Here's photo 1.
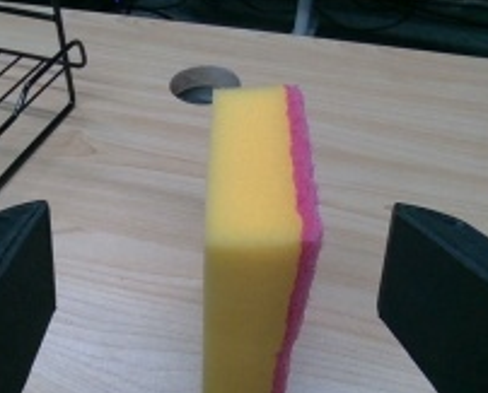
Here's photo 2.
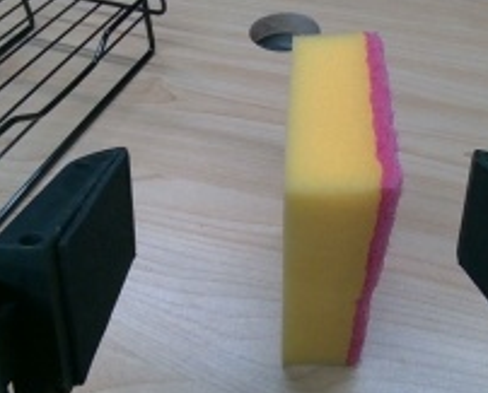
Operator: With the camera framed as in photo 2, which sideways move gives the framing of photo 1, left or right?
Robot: Right
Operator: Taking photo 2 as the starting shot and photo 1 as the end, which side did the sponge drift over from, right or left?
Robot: Right
